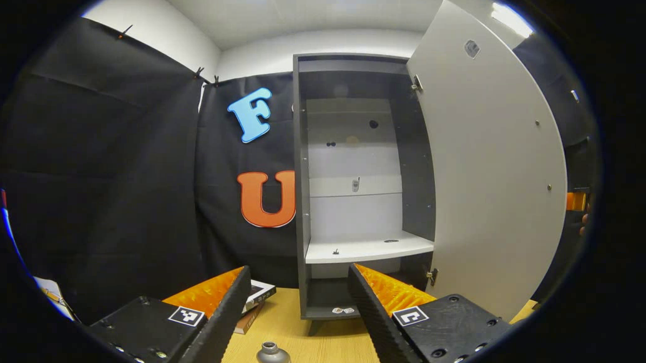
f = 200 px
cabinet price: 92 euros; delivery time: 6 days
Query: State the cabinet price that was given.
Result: 92 euros
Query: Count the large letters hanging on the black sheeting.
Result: There are two large letters.
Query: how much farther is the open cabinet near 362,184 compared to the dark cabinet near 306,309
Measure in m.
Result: 0.249
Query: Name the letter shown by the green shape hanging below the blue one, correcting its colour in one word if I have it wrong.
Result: Orange
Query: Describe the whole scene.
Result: A tall grey cabinet with its pale door swung open stands on a light wooden surface, and its shelves are mostly bare. Black sheeting covers the wall to the left, with two big colourful letters hanging on it. The dark jaws of a gripper with orange parts reach in from the bottom.
